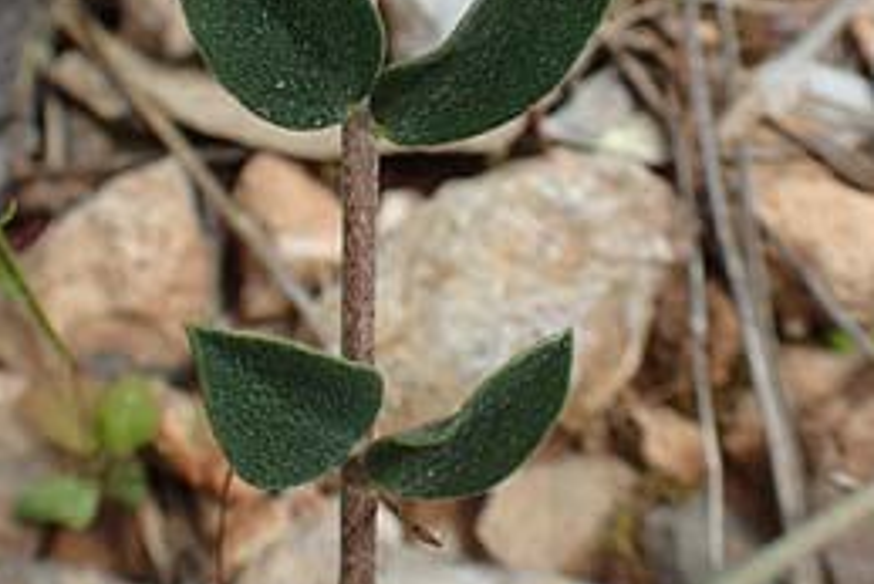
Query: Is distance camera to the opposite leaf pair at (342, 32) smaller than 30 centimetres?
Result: Yes.
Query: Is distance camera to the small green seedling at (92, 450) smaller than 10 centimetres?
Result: No.
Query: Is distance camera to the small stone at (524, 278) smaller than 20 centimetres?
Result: No.
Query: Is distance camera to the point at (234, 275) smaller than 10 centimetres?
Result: No.
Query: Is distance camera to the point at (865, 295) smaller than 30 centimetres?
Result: Yes.
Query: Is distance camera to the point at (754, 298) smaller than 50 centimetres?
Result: Yes.
